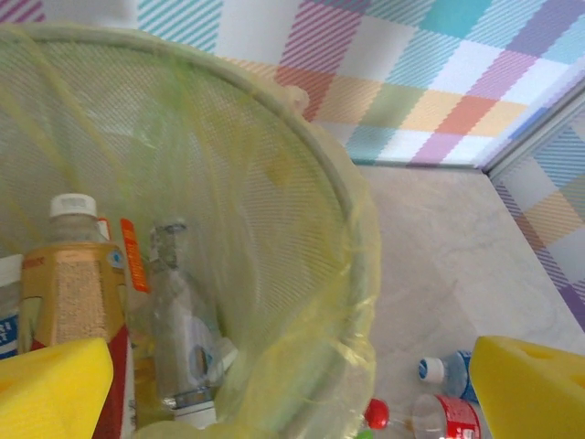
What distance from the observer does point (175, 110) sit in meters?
0.27

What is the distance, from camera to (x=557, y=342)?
600mm

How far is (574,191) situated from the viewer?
0.71m

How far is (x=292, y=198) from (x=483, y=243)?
563mm

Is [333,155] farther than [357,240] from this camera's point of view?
Yes

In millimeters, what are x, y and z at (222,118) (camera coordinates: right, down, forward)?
(-48, -76, 266)

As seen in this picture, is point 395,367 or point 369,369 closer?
point 369,369

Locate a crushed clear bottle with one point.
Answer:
(183, 320)

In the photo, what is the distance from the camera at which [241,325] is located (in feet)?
1.17

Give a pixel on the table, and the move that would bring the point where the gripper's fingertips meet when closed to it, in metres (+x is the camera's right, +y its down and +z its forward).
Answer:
(458, 264), offset (0.298, 0.042, 0.530)

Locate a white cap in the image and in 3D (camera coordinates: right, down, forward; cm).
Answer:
[73,205], at (-16.2, -1.2, 26.9)

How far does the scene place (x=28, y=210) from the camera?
0.28 metres

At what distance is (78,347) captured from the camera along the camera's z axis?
0.271ft

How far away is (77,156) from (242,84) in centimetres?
14.5

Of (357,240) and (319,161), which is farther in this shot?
(319,161)

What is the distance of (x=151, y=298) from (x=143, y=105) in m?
0.17

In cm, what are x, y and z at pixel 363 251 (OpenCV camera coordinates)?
(4.0, 1.6, 18.8)

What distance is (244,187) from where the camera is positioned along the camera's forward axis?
0.29m

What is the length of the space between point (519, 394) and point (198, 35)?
1.487 ft

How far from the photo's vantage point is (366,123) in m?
0.62
